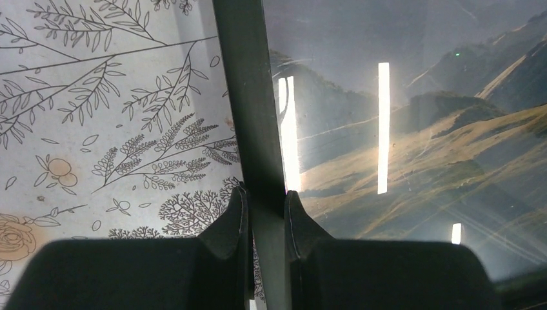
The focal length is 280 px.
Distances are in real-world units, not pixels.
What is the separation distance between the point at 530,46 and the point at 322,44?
135 mm

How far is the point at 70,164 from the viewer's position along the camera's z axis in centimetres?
14.2

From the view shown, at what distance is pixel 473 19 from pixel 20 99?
0.240 meters

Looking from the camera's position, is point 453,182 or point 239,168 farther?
point 453,182

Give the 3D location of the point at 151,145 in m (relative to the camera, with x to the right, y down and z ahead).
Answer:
(-0.065, -0.007, 0.146)

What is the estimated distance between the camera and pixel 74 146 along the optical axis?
13.9cm

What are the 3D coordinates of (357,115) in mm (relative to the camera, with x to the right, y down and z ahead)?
(48, -25, 164)

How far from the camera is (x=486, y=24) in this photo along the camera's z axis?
160 millimetres

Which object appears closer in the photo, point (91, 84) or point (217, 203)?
point (91, 84)

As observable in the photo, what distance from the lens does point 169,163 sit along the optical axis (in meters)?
0.151

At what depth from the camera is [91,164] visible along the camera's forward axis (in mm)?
144

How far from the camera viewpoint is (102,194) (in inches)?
5.89

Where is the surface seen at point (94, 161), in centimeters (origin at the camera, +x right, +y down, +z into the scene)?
(-9.4, 0.2, 14.3)

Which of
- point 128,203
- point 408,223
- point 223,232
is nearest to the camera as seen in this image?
point 223,232

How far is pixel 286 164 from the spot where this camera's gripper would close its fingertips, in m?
0.024

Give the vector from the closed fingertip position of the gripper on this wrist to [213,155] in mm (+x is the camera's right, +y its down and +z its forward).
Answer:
(-32, -20, 5)

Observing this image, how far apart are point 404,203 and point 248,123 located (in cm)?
12.6

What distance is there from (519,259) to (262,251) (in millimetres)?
229

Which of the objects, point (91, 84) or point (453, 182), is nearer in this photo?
point (91, 84)

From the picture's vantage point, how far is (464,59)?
0.165 m

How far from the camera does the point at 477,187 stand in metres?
0.200

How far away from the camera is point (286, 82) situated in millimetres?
150

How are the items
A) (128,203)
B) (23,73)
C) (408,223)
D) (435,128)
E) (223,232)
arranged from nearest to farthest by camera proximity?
1. (223,232)
2. (23,73)
3. (128,203)
4. (435,128)
5. (408,223)

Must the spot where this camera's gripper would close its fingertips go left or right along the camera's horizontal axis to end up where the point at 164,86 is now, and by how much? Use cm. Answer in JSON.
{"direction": "left", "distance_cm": 5.3}

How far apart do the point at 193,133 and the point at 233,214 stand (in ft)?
0.209

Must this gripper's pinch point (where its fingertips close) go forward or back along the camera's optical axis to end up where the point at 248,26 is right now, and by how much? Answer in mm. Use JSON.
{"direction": "back", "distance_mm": 20}
